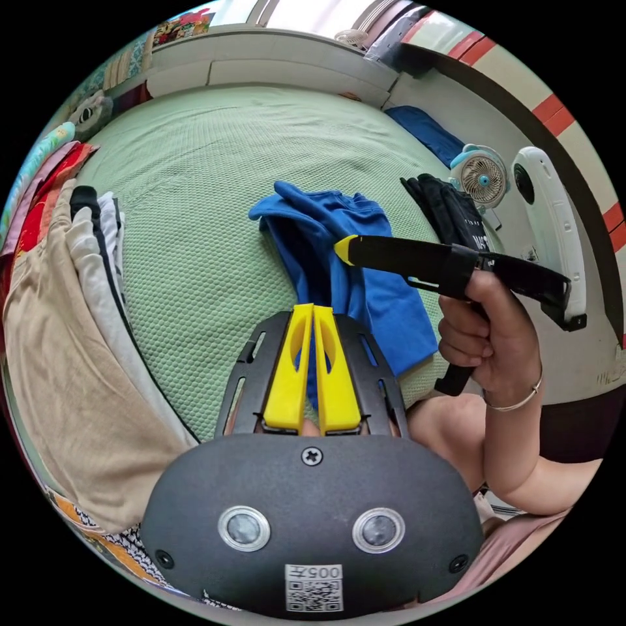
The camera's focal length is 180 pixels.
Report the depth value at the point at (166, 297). about 168 millimetres
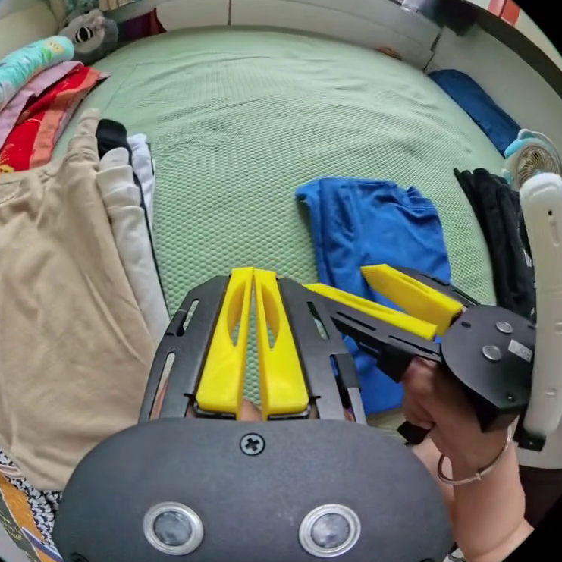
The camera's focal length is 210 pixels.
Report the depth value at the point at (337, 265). about 243 millimetres
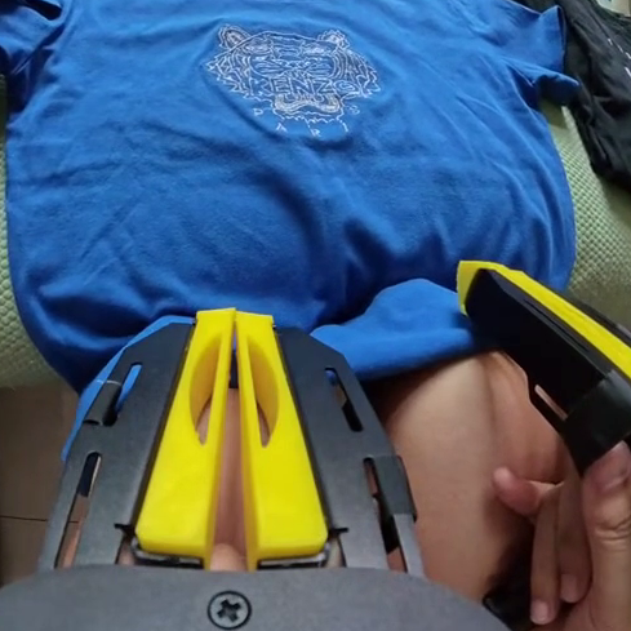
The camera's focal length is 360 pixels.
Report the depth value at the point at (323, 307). about 228 millimetres
